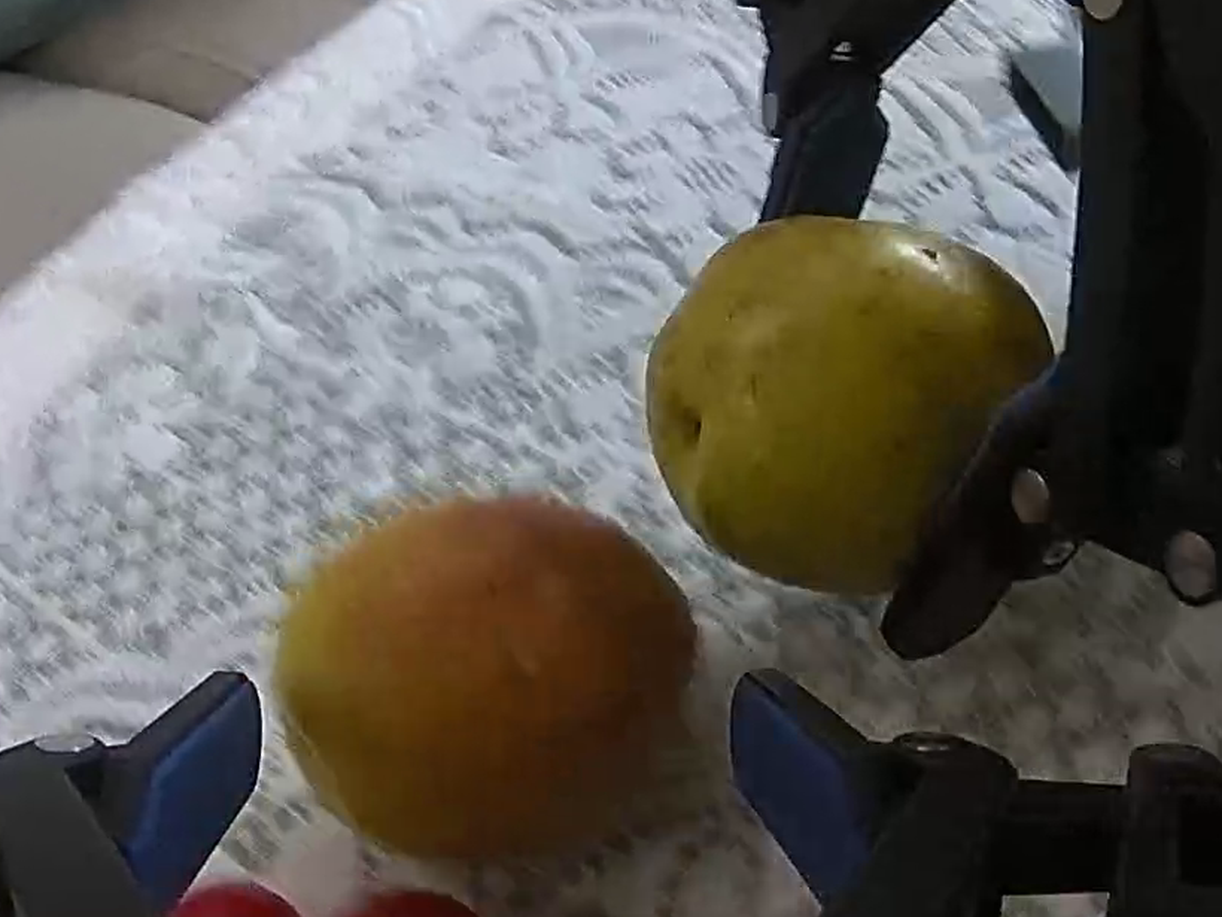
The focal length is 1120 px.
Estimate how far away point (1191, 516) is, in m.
0.100
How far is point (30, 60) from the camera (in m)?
0.582
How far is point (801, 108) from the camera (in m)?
0.173
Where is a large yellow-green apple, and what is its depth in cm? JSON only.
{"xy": [830, 370], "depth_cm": 14.2}
